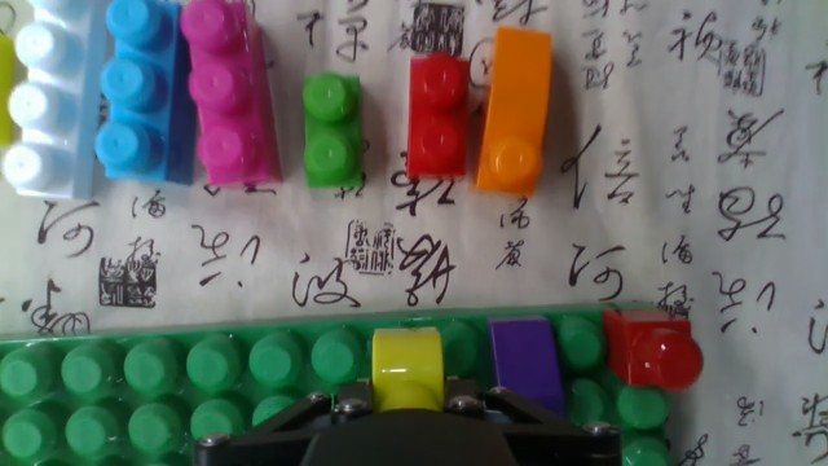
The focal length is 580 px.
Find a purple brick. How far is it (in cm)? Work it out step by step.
Position in the image: (527, 373)
Edge pixels: (494, 371), (556, 363)
Size in the image = sqrt((556 - 494)**2 + (371 - 363)**2) = 63 px
Real size ~ 3.1 cm
Depth = focal length * real size / size in the image = 580 * 3.1 / 63 = 28.5 cm
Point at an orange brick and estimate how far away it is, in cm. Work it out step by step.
Position in the image: (522, 69)
Edge pixels: (488, 108), (546, 115)
Size in the image = sqrt((546 - 488)**2 + (115 - 108)**2) = 58 px
Real size ~ 3.1 cm
Depth = focal length * real size / size in the image = 580 * 3.1 / 58 = 31.0 cm
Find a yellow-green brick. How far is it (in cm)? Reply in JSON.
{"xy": [7, 45], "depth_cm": 32.1}
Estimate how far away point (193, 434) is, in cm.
29.7
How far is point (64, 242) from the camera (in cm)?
33.0
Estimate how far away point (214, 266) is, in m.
0.332
